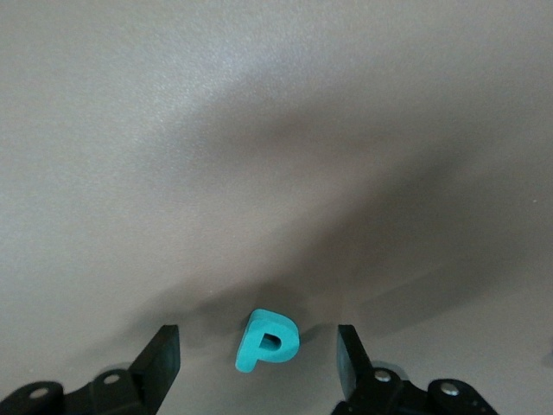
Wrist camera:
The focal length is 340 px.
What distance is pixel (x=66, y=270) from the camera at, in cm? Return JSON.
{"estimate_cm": 15.4}
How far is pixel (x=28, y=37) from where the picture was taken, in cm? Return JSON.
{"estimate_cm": 12.6}
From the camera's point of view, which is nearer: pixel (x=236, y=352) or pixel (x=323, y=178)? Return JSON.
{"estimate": "pixel (x=323, y=178)"}
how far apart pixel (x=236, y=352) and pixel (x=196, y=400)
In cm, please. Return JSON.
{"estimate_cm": 3.8}
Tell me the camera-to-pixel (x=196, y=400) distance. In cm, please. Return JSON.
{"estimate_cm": 17.4}
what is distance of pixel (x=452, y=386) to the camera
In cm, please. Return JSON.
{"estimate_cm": 10.0}
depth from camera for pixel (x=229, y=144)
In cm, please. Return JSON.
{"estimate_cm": 13.7}
